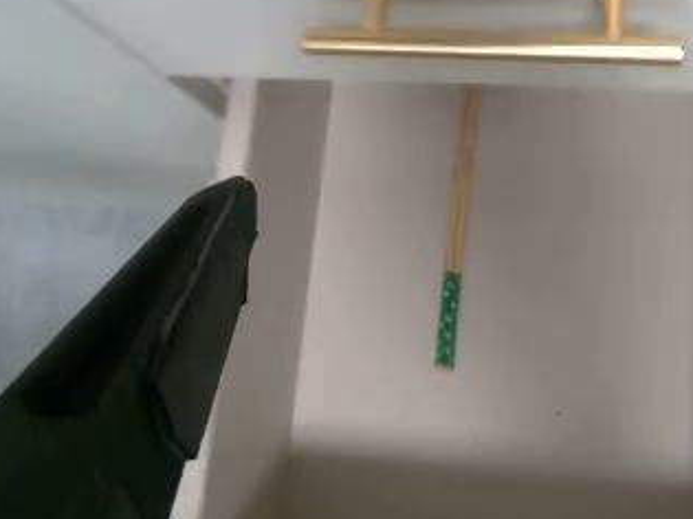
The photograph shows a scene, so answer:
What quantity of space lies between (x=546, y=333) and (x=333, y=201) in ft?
0.62

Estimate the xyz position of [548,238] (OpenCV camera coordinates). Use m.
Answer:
(0.148, -0.015, 0.513)

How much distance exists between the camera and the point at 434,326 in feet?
1.75

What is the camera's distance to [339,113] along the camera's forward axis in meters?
0.56

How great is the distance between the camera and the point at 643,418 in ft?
1.59

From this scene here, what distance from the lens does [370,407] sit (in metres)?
0.55

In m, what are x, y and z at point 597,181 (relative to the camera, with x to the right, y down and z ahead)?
(0.183, -0.057, 0.504)

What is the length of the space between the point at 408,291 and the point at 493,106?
15.4cm

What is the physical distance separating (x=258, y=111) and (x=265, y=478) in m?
0.25

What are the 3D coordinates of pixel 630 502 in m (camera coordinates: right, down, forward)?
(0.197, 0.170, 0.484)

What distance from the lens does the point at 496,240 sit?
52.4 centimetres

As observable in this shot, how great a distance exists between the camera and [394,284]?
54.4cm

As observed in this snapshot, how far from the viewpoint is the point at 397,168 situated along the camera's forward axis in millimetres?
549

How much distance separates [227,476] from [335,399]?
11.7 cm

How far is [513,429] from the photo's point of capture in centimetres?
51.2

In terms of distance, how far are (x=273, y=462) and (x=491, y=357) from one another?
170mm

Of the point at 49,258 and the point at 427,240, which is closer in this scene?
the point at 427,240

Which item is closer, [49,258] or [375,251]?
[375,251]

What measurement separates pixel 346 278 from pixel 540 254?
0.15 metres

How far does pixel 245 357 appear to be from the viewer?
468 mm
